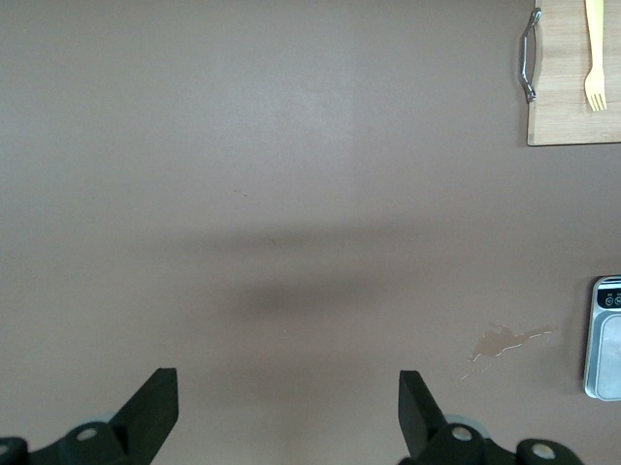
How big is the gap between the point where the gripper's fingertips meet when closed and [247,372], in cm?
46.3

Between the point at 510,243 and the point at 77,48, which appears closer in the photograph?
the point at 77,48

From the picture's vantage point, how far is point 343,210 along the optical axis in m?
0.545

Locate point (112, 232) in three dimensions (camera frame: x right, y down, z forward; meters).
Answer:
(-0.290, -0.005, 0.539)

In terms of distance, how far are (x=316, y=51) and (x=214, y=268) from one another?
1.100 ft

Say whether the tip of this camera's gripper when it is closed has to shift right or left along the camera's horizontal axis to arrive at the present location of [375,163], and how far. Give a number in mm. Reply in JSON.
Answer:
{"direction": "right", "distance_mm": 99}

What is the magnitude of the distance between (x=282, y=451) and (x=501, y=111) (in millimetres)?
629

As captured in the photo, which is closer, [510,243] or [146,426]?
[146,426]

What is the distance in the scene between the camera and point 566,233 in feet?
1.850

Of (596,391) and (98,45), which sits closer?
(98,45)

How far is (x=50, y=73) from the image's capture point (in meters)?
0.492

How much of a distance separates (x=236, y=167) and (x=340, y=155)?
14.6 centimetres

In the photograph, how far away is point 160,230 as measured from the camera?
1.774 feet

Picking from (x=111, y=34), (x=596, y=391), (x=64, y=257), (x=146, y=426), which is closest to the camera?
(x=146, y=426)

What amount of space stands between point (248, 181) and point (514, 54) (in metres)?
0.405

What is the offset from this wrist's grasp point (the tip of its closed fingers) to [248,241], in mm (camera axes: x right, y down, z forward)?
(-84, -55, 385)

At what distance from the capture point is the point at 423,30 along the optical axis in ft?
1.637

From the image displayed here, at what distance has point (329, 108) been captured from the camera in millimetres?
515

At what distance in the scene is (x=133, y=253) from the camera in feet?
1.791

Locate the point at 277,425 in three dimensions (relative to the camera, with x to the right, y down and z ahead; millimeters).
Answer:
(-58, 310, 613)

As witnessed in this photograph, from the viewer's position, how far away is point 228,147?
52.0 cm

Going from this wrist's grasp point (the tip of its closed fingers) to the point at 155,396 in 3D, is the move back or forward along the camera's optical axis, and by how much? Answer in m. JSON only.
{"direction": "back", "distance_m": 0.034}

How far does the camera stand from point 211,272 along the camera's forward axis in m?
0.556

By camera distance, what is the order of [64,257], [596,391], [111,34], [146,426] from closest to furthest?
[146,426], [111,34], [64,257], [596,391]

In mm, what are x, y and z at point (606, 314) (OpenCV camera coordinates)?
(448, 119, 569)

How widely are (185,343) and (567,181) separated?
0.621 m

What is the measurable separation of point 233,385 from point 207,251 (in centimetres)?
22.1
